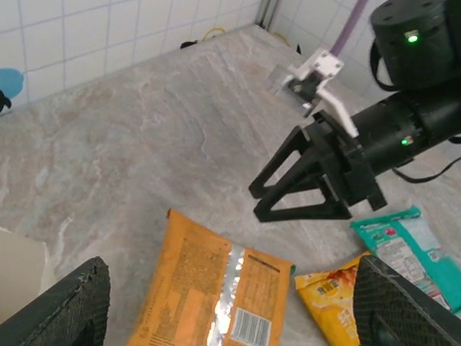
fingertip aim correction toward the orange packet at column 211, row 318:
left by 1.7 centimetres / down by 24.2 centimetres
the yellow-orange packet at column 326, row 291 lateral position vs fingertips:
right by 11.4 centimetres
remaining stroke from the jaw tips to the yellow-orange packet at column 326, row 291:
25.6 centimetres
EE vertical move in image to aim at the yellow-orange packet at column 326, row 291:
down
